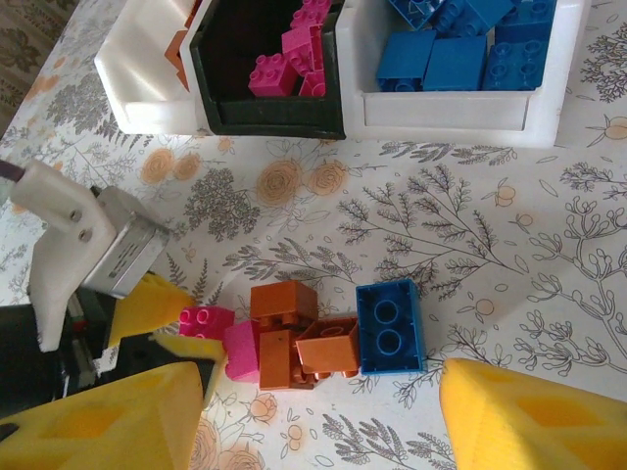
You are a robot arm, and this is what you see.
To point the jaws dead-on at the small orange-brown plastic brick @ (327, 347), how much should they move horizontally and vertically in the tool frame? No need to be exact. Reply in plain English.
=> The sideways and vertical offset from the gripper's axis to the small orange-brown plastic brick @ (327, 347) is 5 millimeters to the right and 66 millimeters down.
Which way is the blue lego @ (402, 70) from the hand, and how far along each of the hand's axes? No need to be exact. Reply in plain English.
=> Travel 56 millimeters to the right, 64 millimeters up and 199 millimeters forward.
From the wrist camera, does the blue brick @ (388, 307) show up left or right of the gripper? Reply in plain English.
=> Right, I think.
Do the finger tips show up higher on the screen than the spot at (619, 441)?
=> Yes.
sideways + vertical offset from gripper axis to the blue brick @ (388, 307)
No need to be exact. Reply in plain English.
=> To center the blue brick @ (388, 307) on the tool axis, the gripper moves 40 millimeters to the right and 55 millimeters down.
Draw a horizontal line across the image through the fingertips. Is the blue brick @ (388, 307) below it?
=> No.
